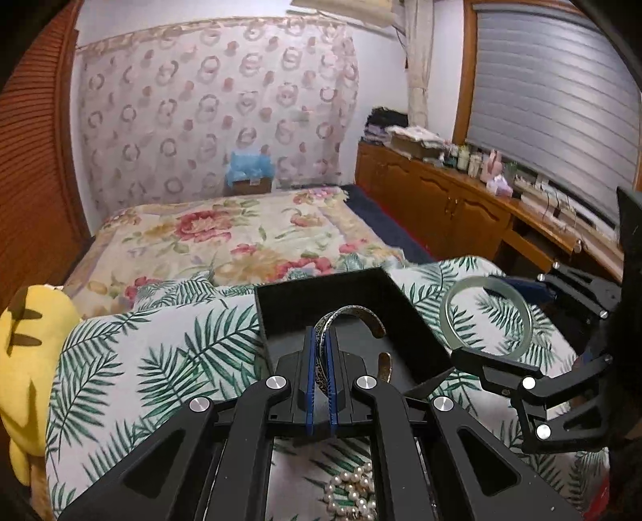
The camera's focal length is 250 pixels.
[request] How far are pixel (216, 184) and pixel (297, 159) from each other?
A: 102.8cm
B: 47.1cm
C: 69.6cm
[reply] C
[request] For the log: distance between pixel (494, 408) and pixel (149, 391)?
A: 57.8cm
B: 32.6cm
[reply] B
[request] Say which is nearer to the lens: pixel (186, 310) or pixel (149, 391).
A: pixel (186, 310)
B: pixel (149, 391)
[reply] B
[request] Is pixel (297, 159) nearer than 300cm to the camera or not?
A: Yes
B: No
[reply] A
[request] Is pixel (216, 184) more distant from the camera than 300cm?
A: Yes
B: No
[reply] B
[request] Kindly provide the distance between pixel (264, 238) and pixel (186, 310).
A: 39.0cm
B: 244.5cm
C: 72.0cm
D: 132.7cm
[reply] C
